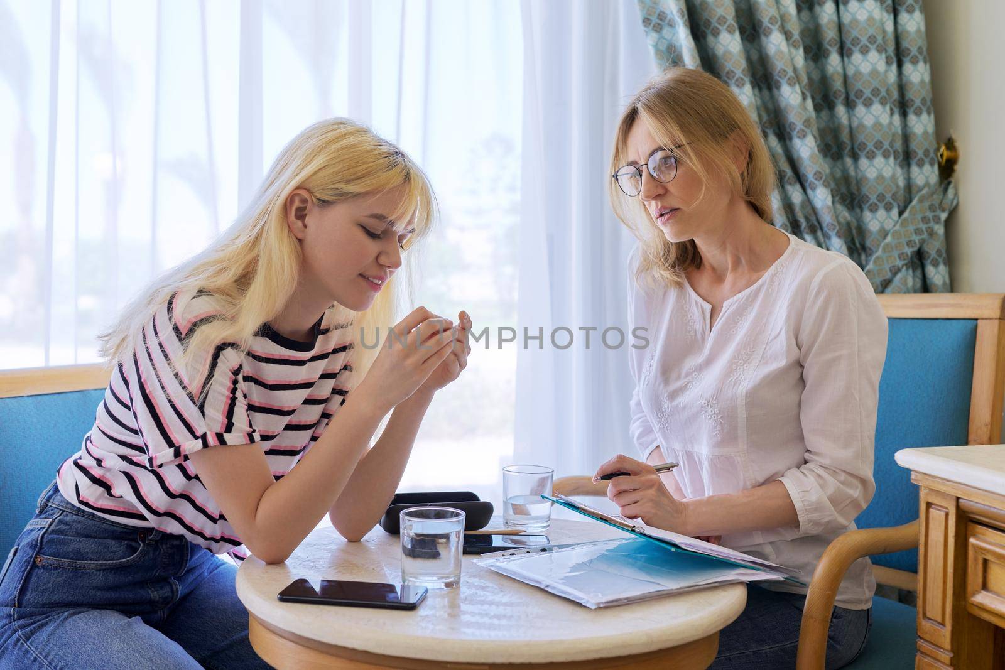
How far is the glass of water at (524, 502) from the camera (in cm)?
135.6
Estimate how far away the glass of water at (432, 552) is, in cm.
106.3
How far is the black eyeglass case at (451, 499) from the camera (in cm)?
137.8
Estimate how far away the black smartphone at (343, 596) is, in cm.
102.3
